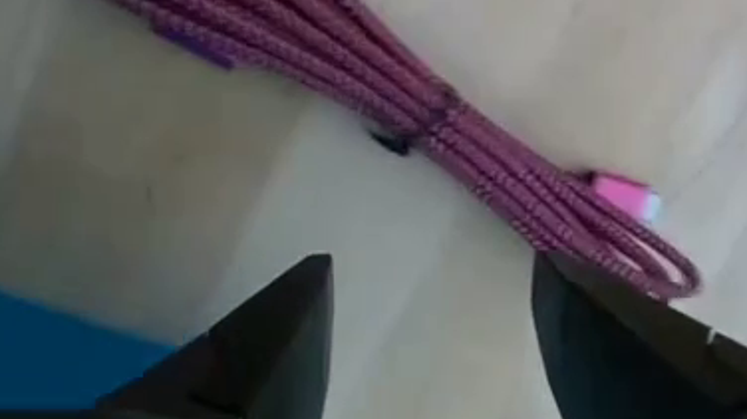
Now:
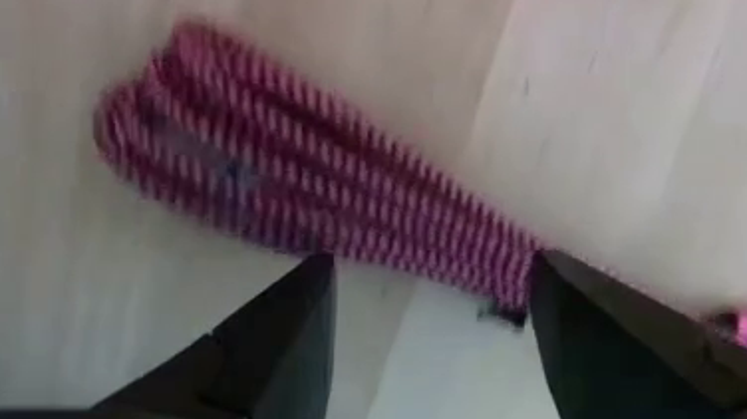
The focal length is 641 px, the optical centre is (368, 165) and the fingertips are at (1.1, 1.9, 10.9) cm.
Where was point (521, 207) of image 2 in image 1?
[422, 38]
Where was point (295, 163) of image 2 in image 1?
out of view
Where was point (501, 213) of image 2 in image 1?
[406, 43]
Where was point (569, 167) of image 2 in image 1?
[467, 8]
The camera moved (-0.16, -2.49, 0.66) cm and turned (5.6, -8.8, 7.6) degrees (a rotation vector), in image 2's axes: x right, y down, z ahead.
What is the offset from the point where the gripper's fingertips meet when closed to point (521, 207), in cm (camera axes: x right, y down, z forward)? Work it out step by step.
Match in image 1: (422, 38)
Lens distortion: small
Corrected for the turn = (422, 38) rotated by (-5.6, 8.8, -7.6) degrees = (508, 87)
Disparity in y = 87 - 207 = -120 px
Pixels from centre = 87 - 165 = -78 px
Depth = (focal length * move down - pixels from centre * move ahead) / disparity = (641 * (-2.49) - (-78) * 0.66) / (-120) = (-1596.09 - (-51.48)) / (-120) = -1544.61 / (-120) = 12.9 cm
Right of the camera = (x - centre x) * depth / focal length = (521 - 368) * 12.9 / 641 = 3.1 cm
Down from the camera = (y - centre y) * depth / focal length = (207 - 165) * 12.9 / 641 = 0.8 cm
Offset = (right, down, depth) - fingertips = (3.1, 0.8, 12.9) - (1.1, 1.9, 10.9) = (2.0, -1.1, 2.0) cm
Is that point where the fingertips would close? no
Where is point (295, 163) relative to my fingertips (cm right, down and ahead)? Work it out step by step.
Match in image 1: out of view, so can't triangulate
Depth ≈ 11.2 cm
Right of the camera = (x - centre x) * depth / focal length = (295 - 368) * 11.2 / 641 = -1.3 cm
Down from the camera = (y - centre y) * depth / focal length = (163 - 165) * 11.2 / 641 = 0.0 cm
Offset = (right, down, depth) - fingertips = (-1.3, 0.0, 11.2) - (1.1, 1.9, 10.9) = (-2.4, -1.9, 0.3) cm
Is that point where the fingertips would close? maybe
